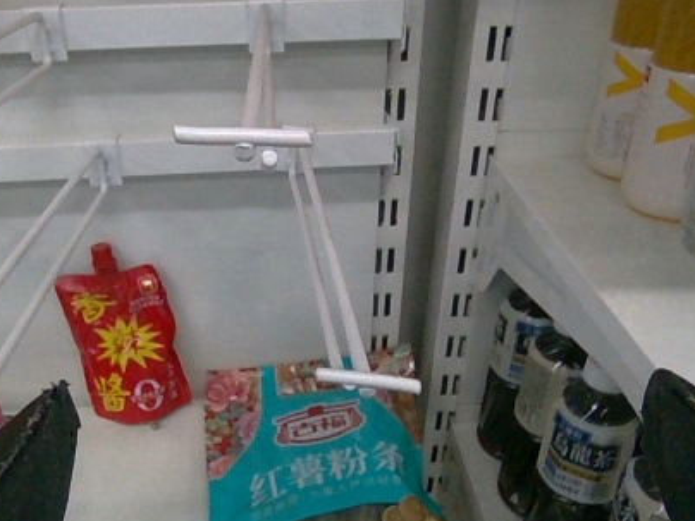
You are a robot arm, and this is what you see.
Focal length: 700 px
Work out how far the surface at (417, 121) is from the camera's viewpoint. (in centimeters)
61.4 centimeters
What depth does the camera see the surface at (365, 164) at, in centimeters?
56.0 centimeters
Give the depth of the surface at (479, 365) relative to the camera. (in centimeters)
71.3 centimeters
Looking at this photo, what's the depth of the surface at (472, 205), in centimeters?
62.4 centimeters
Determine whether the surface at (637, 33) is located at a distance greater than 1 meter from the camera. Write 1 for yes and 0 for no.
0
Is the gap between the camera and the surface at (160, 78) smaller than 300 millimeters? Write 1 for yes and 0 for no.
0
